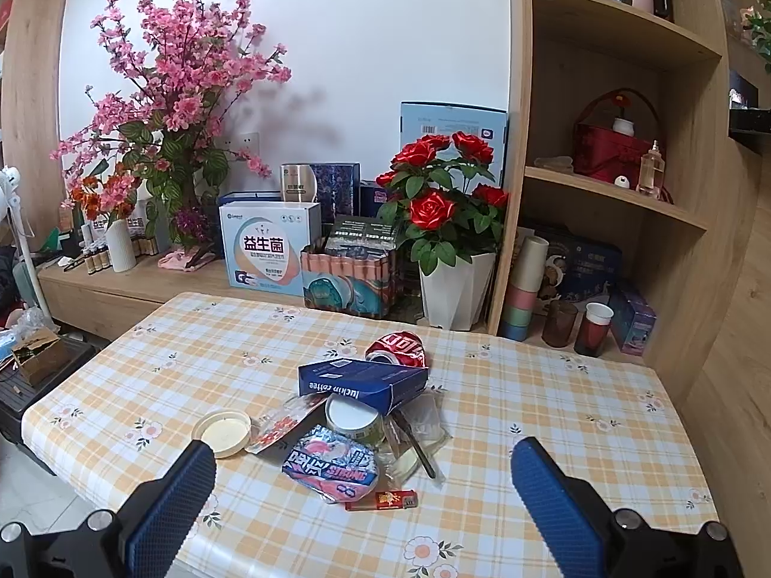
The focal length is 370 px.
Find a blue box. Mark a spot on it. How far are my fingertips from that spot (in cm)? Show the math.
Where the fingertips would meet: at (368, 442), depth ≈ 12.9 cm
Blue box: at (382, 385), depth ≈ 44.4 cm
Ahead = object depth - fingertip depth = 44.4 - 12.9 = 31.5 cm
Right of the fingertips ≈ 2.0 cm
Down from the fingertips ≈ 1.7 cm
Straight-line distance = √(ahead² + right² + down²) = √(31.5² + 2.0² + 1.7²) = 31.6 cm
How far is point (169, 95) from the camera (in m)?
0.789
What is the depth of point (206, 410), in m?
0.535
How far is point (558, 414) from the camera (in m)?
0.541
